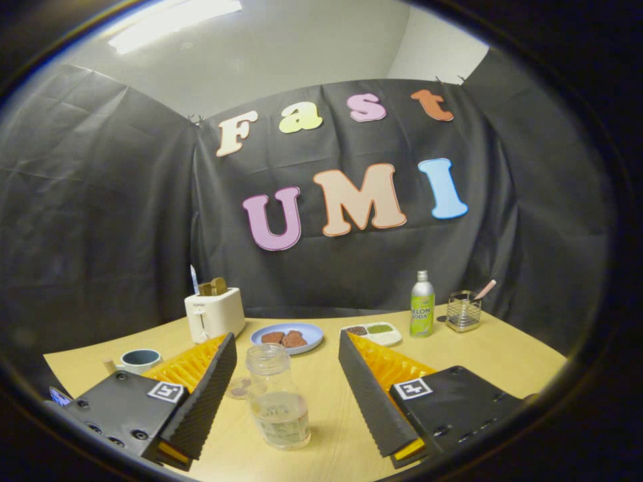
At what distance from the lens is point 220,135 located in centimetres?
119.2

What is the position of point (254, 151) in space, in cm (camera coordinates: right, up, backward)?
(-35.8, 58.3, -110.0)

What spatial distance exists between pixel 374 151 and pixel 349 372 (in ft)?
3.267

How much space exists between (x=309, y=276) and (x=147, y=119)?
146.1cm

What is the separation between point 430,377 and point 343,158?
3.311 ft

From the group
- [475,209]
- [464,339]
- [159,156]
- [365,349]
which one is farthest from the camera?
[159,156]

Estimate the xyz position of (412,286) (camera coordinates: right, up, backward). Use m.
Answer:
(0.373, -0.202, -0.815)

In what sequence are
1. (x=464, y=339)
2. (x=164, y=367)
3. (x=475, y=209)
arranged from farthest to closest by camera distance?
(x=475, y=209) → (x=464, y=339) → (x=164, y=367)

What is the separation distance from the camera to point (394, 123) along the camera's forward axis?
2.912ft

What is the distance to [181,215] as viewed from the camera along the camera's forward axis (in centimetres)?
105.0

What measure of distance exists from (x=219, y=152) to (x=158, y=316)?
114.2 centimetres

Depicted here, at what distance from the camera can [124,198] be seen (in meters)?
0.675

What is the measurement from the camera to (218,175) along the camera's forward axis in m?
1.152

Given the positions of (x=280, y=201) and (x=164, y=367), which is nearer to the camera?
(x=164, y=367)

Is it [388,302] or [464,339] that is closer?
[464,339]

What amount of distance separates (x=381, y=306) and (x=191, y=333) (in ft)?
2.323

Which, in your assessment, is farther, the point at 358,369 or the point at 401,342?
the point at 401,342

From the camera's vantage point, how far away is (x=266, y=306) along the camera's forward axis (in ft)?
3.201

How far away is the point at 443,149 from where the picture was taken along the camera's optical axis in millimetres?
810

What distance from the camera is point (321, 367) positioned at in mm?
402

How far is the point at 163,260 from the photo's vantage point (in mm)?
861

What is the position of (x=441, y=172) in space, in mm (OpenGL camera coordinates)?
(529, 340, -806)

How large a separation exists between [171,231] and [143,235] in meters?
0.192
